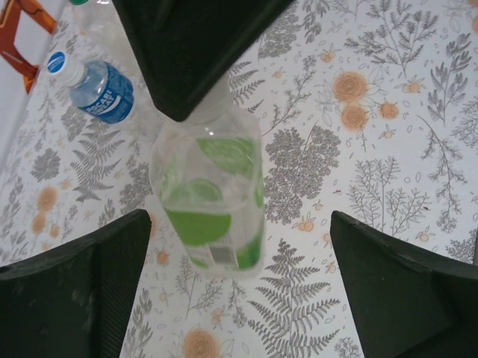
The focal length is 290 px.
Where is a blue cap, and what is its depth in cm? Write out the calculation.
Location: (56, 62)
Endpoints: (57, 79), (73, 56)
Apparent size = sqrt((73 - 57)^2 + (79 - 56)^2) = 28 px
Actual size ≈ 2.8 cm
Depth = focal length * actual size / apparent size = 290 * 2.8 / 28 = 29.0 cm
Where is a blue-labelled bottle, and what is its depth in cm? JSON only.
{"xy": [101, 89], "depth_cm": 32.4}
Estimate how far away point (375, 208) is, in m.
0.322
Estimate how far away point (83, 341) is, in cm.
8.6
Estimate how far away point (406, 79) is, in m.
0.341
